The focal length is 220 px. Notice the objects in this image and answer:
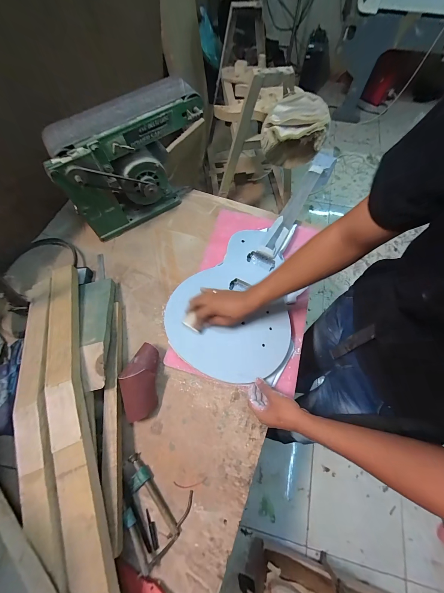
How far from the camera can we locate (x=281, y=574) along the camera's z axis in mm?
820

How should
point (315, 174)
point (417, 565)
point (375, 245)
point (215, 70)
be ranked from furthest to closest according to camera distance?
point (215, 70)
point (417, 565)
point (315, 174)
point (375, 245)

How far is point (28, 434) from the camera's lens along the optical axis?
414mm

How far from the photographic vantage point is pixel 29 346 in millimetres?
523

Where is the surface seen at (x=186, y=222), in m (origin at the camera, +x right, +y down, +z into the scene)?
(-0.119, -0.253, 0.756)

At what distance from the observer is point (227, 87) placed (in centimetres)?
126.6

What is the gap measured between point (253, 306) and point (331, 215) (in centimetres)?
156.7

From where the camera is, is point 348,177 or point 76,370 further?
point 348,177

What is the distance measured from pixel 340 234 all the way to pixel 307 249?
0.058m

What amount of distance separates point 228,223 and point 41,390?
2.137ft

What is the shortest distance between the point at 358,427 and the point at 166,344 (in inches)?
17.74

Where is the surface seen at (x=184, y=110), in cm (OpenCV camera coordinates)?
(-9.7, -48.4, 57.8)

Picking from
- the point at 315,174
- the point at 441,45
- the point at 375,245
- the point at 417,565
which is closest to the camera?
the point at 375,245

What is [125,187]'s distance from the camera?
0.666 meters

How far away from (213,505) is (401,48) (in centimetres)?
268.4

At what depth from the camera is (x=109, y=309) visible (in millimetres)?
592

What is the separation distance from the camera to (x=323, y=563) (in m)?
0.891

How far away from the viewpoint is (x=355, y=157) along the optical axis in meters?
1.851

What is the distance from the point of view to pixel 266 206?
5.560 feet

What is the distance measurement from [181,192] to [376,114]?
2256mm

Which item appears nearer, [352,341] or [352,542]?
[352,341]

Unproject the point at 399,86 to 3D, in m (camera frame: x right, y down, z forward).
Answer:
(1.425, -1.683, 1.778)

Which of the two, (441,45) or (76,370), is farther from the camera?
(441,45)
